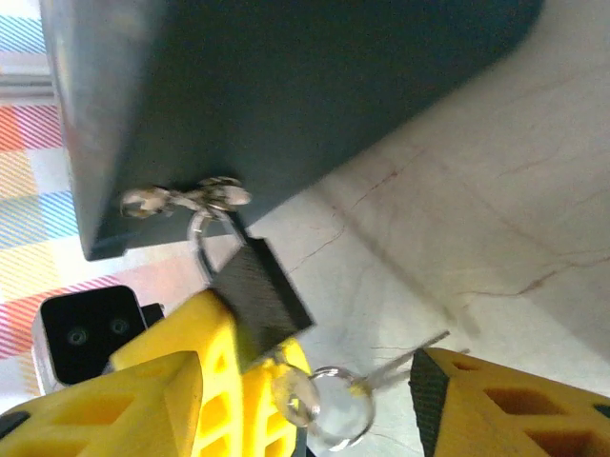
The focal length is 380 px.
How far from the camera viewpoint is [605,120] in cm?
8.1

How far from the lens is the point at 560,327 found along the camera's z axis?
0.318 feet

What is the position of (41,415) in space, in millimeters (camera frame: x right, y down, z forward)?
(-44, 31, 63)

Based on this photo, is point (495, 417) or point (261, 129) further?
point (261, 129)

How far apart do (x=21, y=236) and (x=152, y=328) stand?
694 millimetres

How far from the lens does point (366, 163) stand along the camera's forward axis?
0.14 m

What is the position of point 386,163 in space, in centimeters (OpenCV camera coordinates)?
(3.0, -2.3, 13.0)

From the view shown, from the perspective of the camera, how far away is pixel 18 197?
654 millimetres

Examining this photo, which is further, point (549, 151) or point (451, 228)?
point (451, 228)

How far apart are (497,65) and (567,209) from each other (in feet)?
0.13

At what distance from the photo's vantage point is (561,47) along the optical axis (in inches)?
3.31

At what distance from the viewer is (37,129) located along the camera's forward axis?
2.282ft

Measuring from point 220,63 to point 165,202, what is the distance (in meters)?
0.06

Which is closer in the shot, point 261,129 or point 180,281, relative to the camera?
point 261,129

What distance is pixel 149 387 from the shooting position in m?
0.07

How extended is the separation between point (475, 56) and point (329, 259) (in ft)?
0.33

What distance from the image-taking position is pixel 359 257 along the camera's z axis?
0.15 m

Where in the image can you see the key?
(405, 358)
